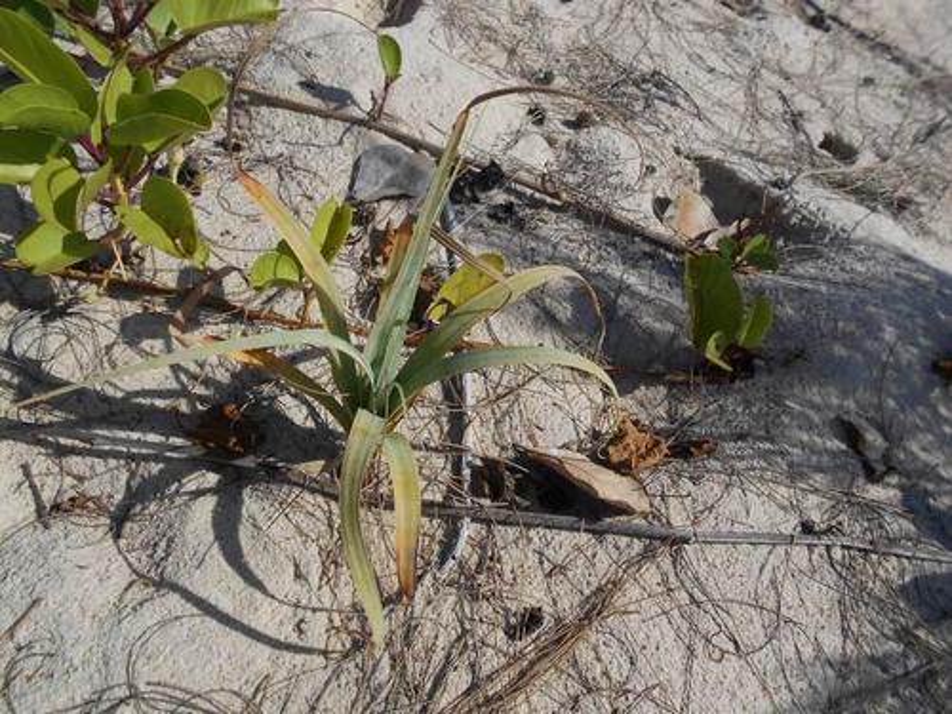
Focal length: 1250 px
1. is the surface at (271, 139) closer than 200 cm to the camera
Yes
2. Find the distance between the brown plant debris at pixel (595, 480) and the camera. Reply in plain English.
About 78.1 cm.
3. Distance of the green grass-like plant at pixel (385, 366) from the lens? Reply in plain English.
It's roughly 72.3 cm from the lens.
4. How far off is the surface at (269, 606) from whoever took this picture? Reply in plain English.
Roughly 72.7 cm.
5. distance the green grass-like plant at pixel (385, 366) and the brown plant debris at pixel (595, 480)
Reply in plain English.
My estimate is 15.6 cm.
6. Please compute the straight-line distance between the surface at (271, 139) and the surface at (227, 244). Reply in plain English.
It comes to 10.7 cm.
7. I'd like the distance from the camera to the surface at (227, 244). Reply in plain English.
Estimated at 86.2 cm.
